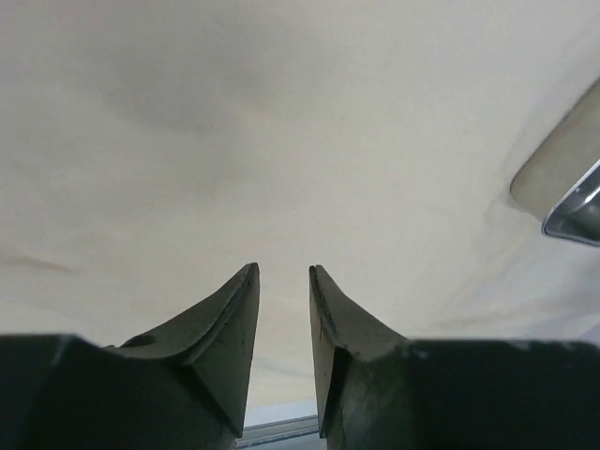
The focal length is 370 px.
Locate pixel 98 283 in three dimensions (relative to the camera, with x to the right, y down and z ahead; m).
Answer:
(-0.121, 0.033, 0.221)

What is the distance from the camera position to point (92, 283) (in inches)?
8.65

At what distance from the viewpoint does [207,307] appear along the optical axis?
0.316ft

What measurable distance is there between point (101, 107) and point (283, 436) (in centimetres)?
51.5

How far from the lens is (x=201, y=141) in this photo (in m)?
0.187

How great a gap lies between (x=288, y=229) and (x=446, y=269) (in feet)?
0.649

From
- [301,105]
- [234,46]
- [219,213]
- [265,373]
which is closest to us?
[234,46]

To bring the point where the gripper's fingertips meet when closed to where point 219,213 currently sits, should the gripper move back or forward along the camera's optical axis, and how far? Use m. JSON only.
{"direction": "forward", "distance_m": 0.071}

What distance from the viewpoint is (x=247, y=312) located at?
114mm

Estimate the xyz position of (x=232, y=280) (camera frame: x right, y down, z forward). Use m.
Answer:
(-0.021, 0.017, 0.122)

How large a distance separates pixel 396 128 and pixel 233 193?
0.106 metres

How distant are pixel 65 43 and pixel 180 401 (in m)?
0.149

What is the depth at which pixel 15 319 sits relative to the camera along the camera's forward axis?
8.52 inches

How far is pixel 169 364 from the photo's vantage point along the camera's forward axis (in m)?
0.045

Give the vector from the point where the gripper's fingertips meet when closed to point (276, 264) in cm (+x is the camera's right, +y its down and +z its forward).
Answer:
(-1.1, 0.9, 12.0)

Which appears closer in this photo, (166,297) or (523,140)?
(166,297)

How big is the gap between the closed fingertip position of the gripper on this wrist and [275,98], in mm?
91

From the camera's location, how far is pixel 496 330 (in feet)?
1.779

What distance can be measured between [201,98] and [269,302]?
0.173 m

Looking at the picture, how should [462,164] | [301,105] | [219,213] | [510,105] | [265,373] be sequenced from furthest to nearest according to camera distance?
[265,373]
[462,164]
[510,105]
[219,213]
[301,105]

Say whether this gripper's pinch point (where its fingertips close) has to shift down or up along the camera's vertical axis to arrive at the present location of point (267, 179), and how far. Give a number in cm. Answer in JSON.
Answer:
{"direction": "up", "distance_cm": 4.6}

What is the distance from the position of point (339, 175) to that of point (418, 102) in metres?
0.064

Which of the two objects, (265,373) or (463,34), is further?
(265,373)

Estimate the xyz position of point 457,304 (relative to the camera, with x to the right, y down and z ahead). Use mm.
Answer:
(188, 88, 431)

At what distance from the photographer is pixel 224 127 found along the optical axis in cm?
18.7

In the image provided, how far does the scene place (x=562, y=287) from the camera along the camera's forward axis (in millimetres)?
522

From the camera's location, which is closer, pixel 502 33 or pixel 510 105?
pixel 502 33
